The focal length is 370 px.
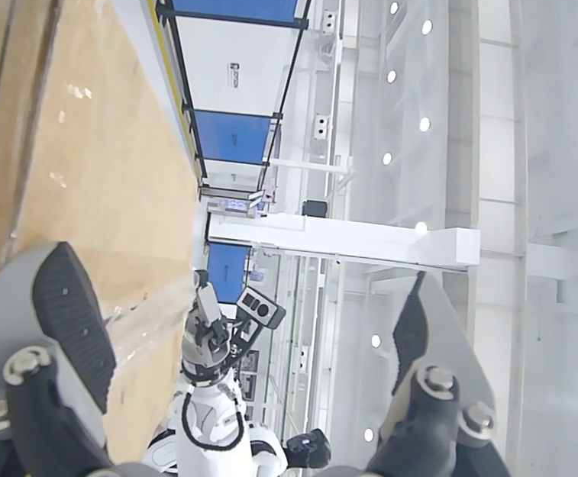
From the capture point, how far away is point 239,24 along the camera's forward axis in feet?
9.991

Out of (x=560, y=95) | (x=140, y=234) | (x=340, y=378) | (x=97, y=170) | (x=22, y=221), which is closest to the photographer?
(x=22, y=221)

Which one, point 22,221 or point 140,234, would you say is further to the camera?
point 140,234

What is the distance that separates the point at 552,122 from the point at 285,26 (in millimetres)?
3420

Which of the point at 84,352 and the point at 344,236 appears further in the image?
the point at 344,236

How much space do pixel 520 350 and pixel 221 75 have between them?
4717 mm

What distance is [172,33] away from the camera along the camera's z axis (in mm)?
3154

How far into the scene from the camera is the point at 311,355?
6.697 meters

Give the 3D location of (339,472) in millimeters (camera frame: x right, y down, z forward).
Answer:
(9, 41, 64)

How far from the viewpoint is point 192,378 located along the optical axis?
1.563 ft

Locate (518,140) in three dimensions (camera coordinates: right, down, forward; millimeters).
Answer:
(2836, -1220, 4934)

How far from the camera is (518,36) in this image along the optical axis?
198.34 inches

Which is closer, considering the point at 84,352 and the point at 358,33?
the point at 84,352

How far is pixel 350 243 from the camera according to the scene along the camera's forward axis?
5.240 metres

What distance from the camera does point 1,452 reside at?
6.5 centimetres

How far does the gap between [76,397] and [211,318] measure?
386mm

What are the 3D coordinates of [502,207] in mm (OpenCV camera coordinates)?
(2621, -371, 4885)

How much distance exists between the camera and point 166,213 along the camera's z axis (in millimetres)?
245

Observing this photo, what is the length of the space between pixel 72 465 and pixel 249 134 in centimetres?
491.7

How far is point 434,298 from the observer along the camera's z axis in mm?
115

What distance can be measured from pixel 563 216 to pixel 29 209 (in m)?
5.231

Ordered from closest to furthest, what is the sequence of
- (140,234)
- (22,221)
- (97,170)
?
(22,221)
(97,170)
(140,234)

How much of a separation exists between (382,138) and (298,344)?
3957 mm
